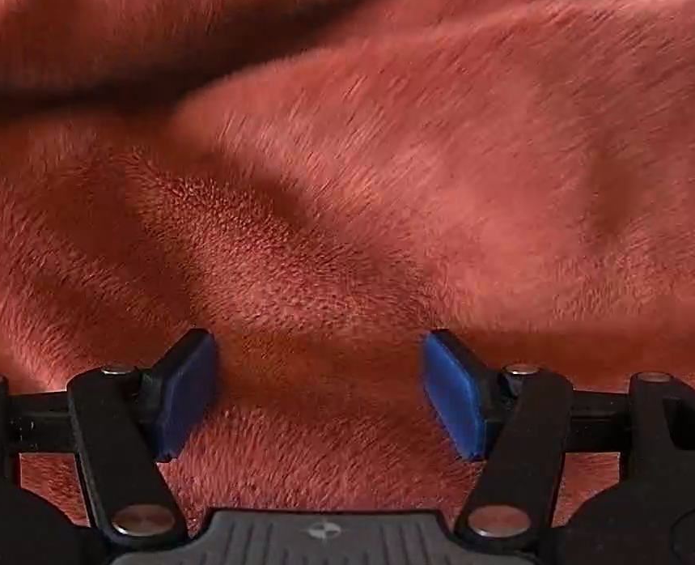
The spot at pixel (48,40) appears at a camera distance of 14.0 centimetres.
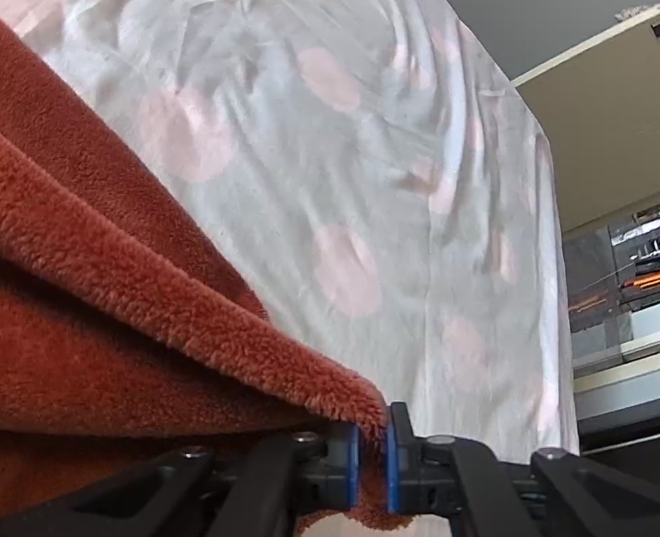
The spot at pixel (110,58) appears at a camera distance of 28.4 centimetres.
